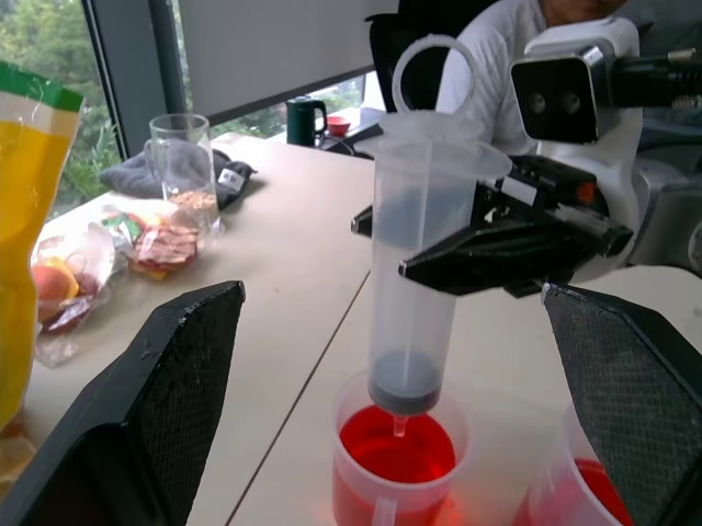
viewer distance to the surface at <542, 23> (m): 0.87
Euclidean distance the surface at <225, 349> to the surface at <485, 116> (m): 0.92
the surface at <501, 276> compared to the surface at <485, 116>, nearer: surface at <501, 276>
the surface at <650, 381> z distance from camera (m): 0.07
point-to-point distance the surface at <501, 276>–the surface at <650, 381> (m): 0.09
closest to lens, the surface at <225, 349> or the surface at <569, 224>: surface at <225, 349>
